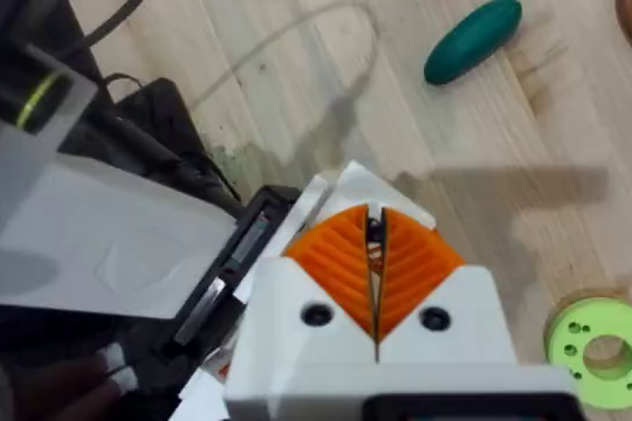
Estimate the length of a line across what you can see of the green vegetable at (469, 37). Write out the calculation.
Physical span ≈ 3.6 cm
Edge pixels: (457, 23), (486, 58)
Apparent span = √((486 - 457)² + (58 - 23)²) = 45 px
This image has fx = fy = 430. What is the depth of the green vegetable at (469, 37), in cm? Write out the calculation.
Depth = focal length · physical span / apparent span = 430 · 3.6 / 45 = 34.4 cm
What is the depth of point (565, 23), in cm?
35.2
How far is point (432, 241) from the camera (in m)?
0.152
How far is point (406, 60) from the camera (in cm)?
37.9
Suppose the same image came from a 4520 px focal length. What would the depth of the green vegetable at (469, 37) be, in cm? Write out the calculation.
Depth = focal length · physical span / apparent span = 4520 · 3.6 / 45 = 361.6 cm
